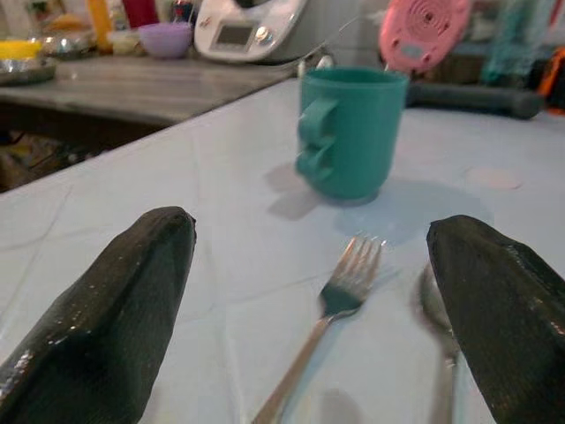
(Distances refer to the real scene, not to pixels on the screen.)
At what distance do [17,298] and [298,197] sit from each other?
0.20 m

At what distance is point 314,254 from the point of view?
0.753 ft

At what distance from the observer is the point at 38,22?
121.4cm

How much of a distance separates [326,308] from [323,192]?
4.27 inches

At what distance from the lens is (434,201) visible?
0.961 ft

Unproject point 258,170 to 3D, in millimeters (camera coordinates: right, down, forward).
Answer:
(-23, -34, 342)

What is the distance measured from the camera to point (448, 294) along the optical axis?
0.09 metres

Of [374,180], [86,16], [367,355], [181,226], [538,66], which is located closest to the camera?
[181,226]

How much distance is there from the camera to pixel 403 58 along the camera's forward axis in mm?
594

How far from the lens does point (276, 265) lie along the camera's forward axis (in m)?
0.22

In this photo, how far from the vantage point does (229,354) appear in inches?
6.50

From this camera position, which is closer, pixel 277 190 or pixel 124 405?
pixel 124 405

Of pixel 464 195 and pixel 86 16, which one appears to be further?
pixel 86 16

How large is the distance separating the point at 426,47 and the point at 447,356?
55.7 centimetres

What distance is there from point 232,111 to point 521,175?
1.222 ft

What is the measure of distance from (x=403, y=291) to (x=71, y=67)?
0.96 m

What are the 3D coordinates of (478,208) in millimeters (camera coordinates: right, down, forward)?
(155, 1, 284)

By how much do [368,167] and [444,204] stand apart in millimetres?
78

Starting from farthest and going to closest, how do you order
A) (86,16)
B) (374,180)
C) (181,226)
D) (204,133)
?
(86,16) > (204,133) > (374,180) > (181,226)

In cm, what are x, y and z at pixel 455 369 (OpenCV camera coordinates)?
(7.6, 7.1, 15.7)

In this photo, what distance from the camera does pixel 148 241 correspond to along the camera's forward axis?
7.4 centimetres

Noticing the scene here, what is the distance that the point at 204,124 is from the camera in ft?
1.55

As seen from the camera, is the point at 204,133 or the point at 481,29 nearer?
the point at 204,133
